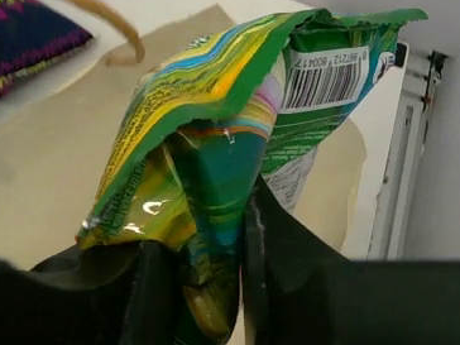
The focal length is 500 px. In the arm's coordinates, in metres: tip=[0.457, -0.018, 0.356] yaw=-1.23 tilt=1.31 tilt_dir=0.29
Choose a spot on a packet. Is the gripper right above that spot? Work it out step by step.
Packet: at (231, 110)
Where the gripper would land: (215, 176)
Gap right in the image ≈ -0.004 m
Gap up in the image ≈ -0.003 m
Image right, in the arm's axes = (cos(yaw), sin(yaw)) = (cos(-1.23), sin(-1.23)) = (0.334, -0.942)
Image up, in the arm's axes = (-sin(yaw), cos(yaw)) = (0.942, 0.334)
Move = gap right × image right + gap up × image up = -0.004 × (0.334, -0.942) + (-0.003) × (0.942, 0.334) = (-0.004, 0.003) m
Target = tip + move = (0.457, -0.018) + (-0.004, 0.003) = (0.453, -0.015) m
Distance to move = √((-0.004)² + 0.003²) = 0.005 m
Lined up (within 0.02 m)? 0.005 < 0.02, so yes
